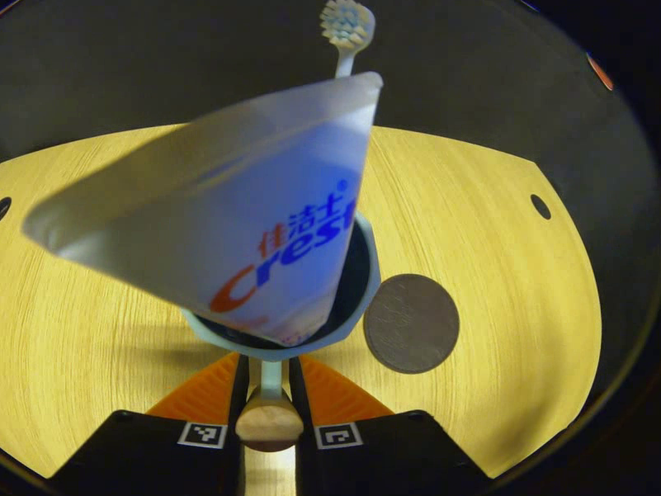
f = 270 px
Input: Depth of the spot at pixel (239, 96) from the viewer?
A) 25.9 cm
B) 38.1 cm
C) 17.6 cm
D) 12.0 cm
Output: A
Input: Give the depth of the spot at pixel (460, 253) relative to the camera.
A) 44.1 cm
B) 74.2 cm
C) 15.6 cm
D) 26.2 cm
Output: D
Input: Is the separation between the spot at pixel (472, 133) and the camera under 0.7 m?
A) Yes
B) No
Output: A
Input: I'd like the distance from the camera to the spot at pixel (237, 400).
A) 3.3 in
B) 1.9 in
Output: A
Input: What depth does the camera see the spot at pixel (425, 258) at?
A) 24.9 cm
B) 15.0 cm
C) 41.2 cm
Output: A
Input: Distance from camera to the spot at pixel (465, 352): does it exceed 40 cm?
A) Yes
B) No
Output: B
